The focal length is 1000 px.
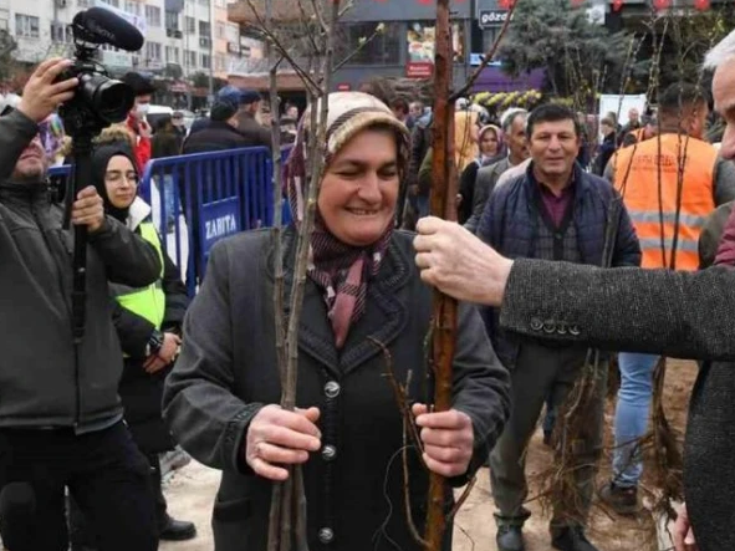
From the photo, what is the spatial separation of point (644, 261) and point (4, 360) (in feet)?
10.5

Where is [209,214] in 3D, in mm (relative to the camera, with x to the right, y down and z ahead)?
(-945, -365, 6112)

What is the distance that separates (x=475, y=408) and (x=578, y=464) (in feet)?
7.86

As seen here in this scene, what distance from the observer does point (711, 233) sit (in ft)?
12.2

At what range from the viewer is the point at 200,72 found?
6368 cm

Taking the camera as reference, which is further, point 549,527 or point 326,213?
point 549,527

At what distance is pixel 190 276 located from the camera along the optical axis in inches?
230

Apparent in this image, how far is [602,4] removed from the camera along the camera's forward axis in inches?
1779

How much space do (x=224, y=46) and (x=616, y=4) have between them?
133 ft

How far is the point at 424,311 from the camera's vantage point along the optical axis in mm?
2011

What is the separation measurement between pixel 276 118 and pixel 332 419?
73 centimetres

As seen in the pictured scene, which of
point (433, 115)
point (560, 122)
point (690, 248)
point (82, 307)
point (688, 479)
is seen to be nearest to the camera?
point (433, 115)

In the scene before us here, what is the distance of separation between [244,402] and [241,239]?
340 millimetres

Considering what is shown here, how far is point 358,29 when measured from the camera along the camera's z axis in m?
43.9

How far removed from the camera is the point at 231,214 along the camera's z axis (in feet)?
21.3

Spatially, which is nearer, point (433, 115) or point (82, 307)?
point (433, 115)

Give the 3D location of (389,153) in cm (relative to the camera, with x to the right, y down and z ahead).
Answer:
(4, -23, 193)

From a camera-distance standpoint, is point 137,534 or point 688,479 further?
point 137,534

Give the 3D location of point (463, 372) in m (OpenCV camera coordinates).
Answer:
(0.20, 0.20, 2.04)

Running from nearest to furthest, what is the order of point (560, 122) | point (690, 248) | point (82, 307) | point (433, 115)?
point (433, 115) → point (82, 307) → point (560, 122) → point (690, 248)

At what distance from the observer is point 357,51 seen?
160cm

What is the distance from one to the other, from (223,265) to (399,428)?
475mm

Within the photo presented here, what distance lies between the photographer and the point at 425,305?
201 cm
